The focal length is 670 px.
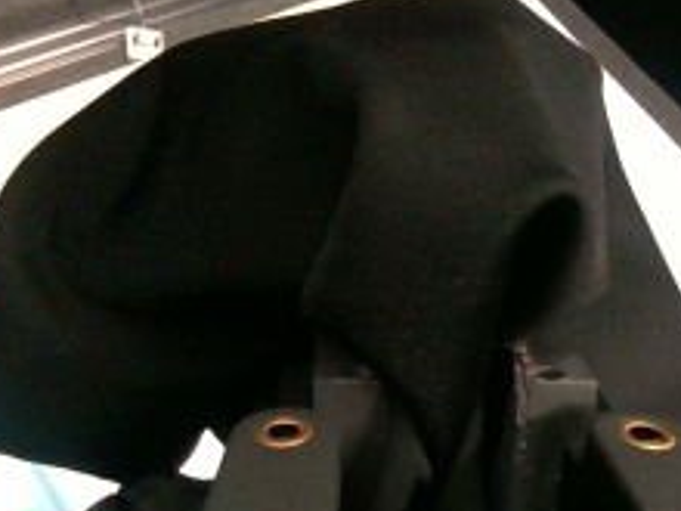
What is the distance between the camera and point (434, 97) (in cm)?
9.0

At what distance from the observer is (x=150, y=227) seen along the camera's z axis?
107 millimetres

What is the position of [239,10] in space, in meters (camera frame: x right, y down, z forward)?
(-0.235, -0.572, 1.610)

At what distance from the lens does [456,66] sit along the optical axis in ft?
0.30

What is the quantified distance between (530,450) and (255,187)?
52 mm

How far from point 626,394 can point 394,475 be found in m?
0.04

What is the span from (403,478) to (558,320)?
1.18 inches

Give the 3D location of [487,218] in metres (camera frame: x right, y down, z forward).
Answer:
(0.018, -0.005, 0.083)

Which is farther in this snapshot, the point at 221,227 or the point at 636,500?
the point at 221,227

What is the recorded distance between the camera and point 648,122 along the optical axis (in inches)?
26.14

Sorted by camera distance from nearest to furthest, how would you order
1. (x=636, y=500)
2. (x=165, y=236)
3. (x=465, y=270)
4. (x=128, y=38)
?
(x=636, y=500) < (x=465, y=270) < (x=165, y=236) < (x=128, y=38)

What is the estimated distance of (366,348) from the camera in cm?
8.4

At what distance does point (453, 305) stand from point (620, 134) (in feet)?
2.08

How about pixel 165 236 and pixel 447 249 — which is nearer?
pixel 447 249

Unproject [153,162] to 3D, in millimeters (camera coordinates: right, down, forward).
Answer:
(-31, -15, 112)

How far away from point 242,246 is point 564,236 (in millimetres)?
45

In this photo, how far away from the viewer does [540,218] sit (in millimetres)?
85

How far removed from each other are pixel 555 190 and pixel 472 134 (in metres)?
0.01

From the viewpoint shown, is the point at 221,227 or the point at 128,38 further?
the point at 128,38

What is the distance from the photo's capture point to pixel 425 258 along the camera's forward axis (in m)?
0.08

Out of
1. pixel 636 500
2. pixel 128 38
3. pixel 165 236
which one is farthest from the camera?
pixel 128 38

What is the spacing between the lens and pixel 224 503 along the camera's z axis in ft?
0.20

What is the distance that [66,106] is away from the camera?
0.54 meters
